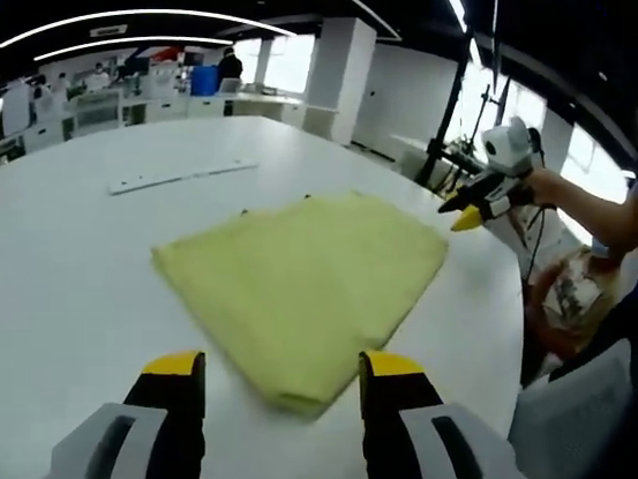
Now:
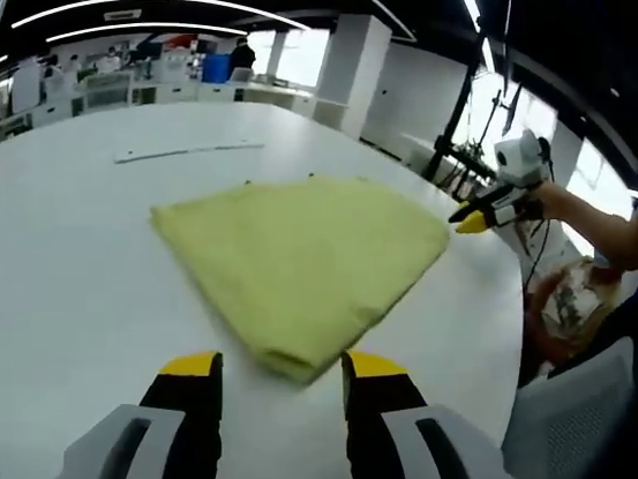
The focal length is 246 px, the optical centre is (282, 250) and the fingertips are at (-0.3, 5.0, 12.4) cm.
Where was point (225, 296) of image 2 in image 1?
[231, 337]
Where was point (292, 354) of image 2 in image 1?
[300, 393]
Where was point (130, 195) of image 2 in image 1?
[128, 232]
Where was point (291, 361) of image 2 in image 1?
[300, 399]
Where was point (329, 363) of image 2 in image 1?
[337, 393]
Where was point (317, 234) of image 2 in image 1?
[318, 263]
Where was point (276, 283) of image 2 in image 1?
[280, 321]
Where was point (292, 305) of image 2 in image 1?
[297, 342]
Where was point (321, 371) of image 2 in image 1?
[329, 403]
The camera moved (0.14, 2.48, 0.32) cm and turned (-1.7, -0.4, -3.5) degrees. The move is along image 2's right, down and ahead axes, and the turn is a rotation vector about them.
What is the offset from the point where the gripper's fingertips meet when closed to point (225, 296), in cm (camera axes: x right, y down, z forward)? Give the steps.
Same point in image 1: (231, 337)
Lens distortion: too large to triangulate
Depth by eye ~ 16.7 cm
Right of the camera ~ -4.0 cm
Down from the camera ~ 3.2 cm
Offset = (right, down, depth) - fingertips = (-4.0, 3.2, 16.7) - (-0.3, 5.0, 12.4) = (-3.7, -1.8, 4.3) cm
Would closing now pinch that exact spot? no
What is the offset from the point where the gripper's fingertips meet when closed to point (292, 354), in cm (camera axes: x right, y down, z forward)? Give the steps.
Same point in image 1: (300, 393)
Lens distortion: too large to triangulate
Depth by eye ~ 13.3 cm
Right of the camera ~ 0.6 cm
Down from the camera ~ 6.0 cm
Offset = (right, down, depth) - fingertips = (0.6, 6.0, 13.3) - (-0.3, 5.0, 12.4) = (0.9, 1.0, 0.9) cm
Would closing now pinch that exact spot? maybe
